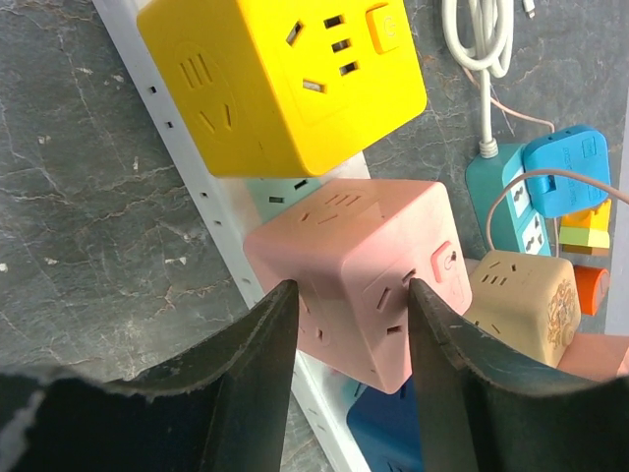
nearest pick (the spot at (474, 252), the pink cube at (365, 265)): the pink cube at (365, 265)
larger camera distance the spot at (360, 96) or the spot at (15, 153): the spot at (15, 153)
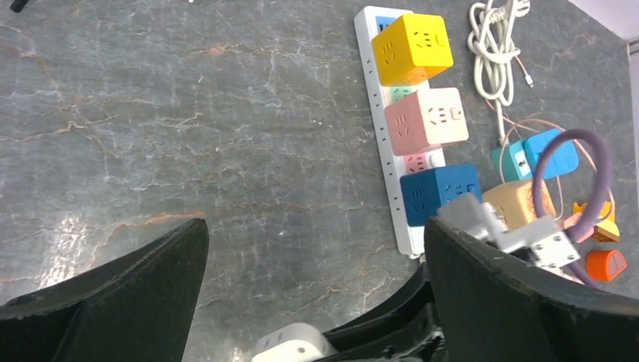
nearest pick (the yellow cube at (412, 49), the power strip at (378, 115)): the yellow cube
larger camera distance the spot at (298, 132) or the spot at (119, 265): the spot at (298, 132)
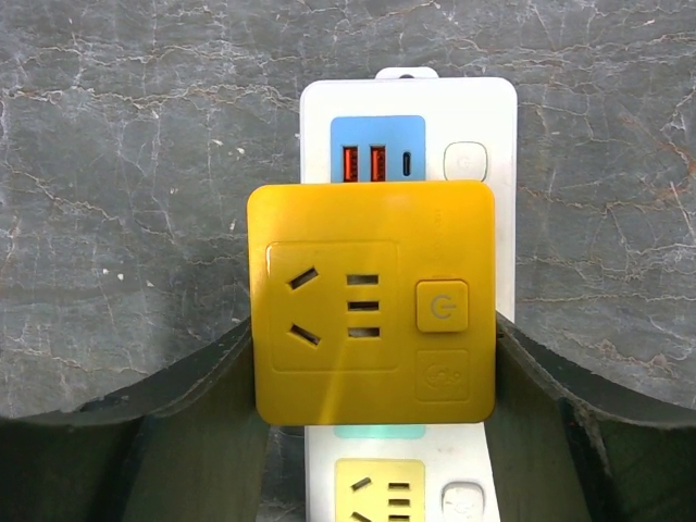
nearest pick (the yellow plug at (372, 302), the spot at (248, 22)): the yellow plug at (372, 302)
larger camera distance the spot at (138, 451) or the spot at (395, 359): the spot at (395, 359)
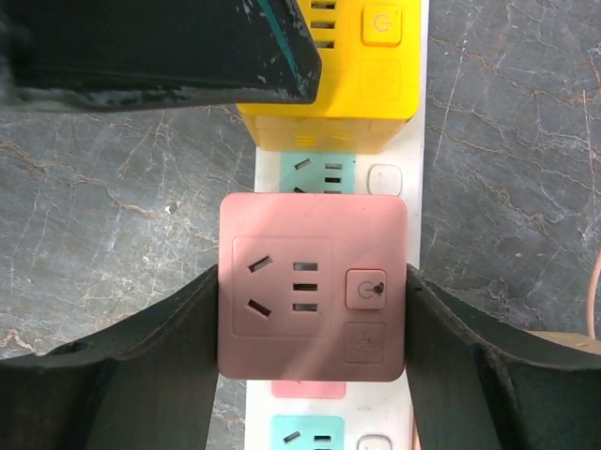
nearest pick (the desk at (61, 187), the pink cube plug at (313, 272)): the pink cube plug
larger camera distance the spot at (153, 375) or the spot at (372, 108): the spot at (372, 108)
